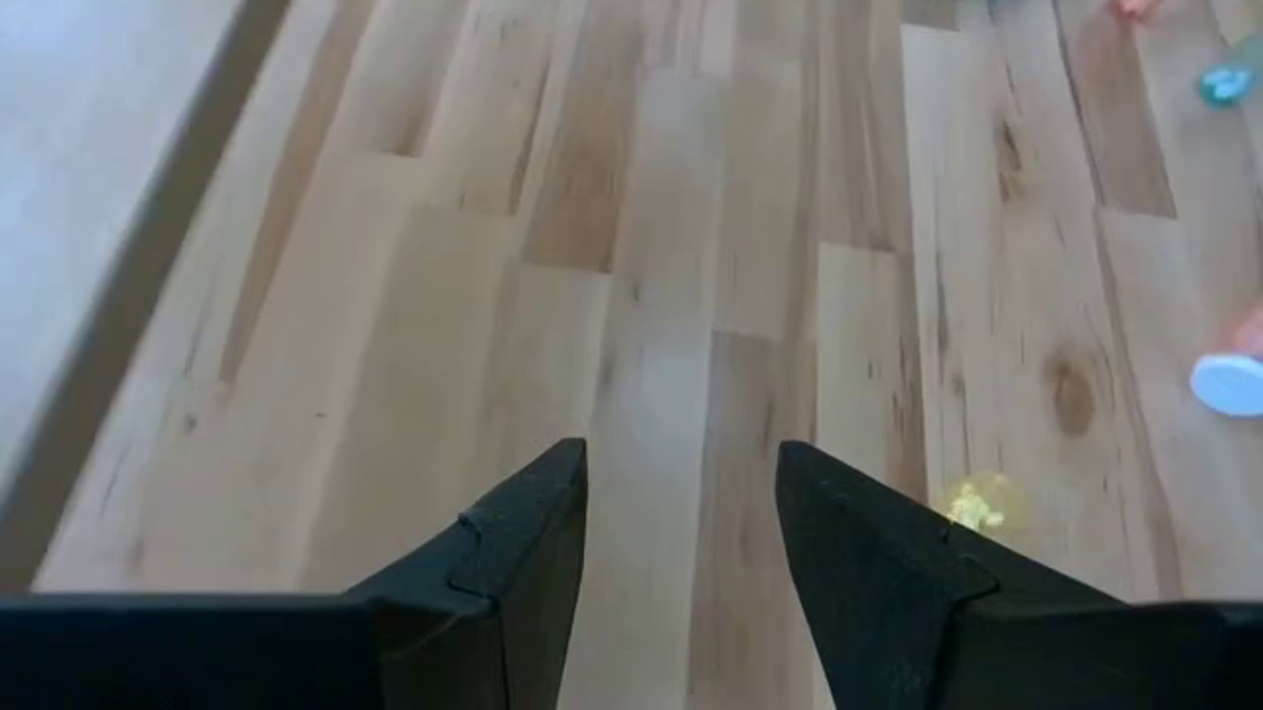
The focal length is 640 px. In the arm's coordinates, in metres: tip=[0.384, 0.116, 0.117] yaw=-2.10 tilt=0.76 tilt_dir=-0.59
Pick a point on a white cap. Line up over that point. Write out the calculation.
White cap: at (1226, 381)
Spot straight below the gripper: (643, 558)
Gap right in the image ≈ 0.236 m
Gap up in the image ≈ 0.070 m
Image right, in the arm's axes = (cos(yaw), sin(yaw)) = (cos(-2.10), sin(-2.10)) = (-0.505, -0.863)
Image up, in the arm's axes = (-sin(yaw), cos(yaw)) = (0.863, -0.505)
Move = gap right · image right + gap up · image up = 0.236 · (-0.505, -0.863) + 0.070 · (0.863, -0.505) = (-0.059, -0.239) m
Goal = tip + move = (0.384, 0.116) + (-0.059, -0.239) = (0.325, -0.123) m
Length of the move = √((-0.059)² + (-0.239)²) = 0.246 m
Lined up to begin with (within 0.02 m)? 0.246 ≥ 0.02, so no
